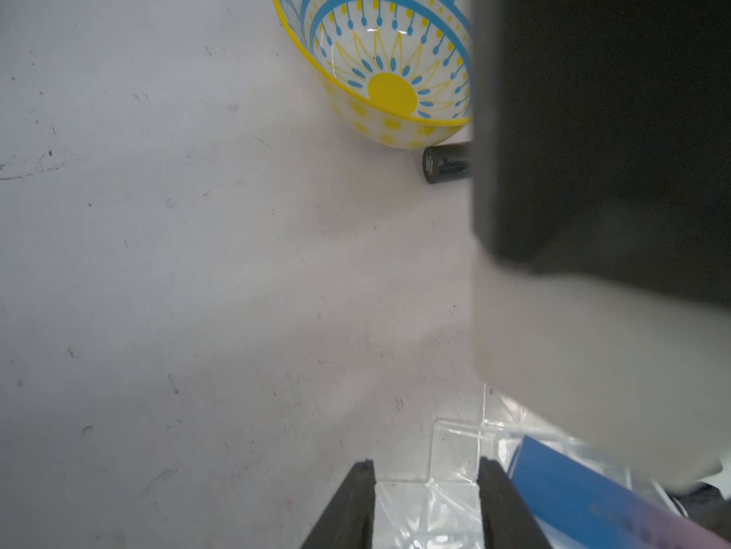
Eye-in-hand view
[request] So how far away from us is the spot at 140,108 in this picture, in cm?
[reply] 18.0
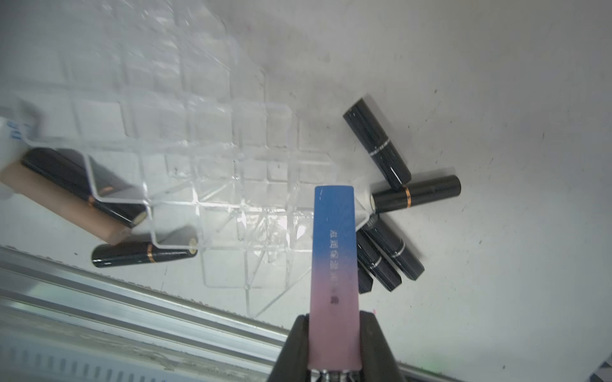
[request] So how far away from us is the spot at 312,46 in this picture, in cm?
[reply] 16.4
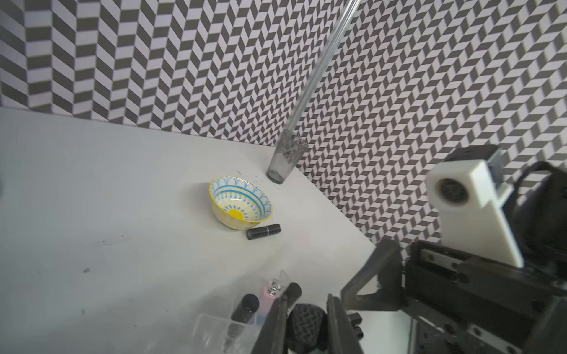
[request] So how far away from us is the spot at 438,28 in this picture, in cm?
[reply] 56.3
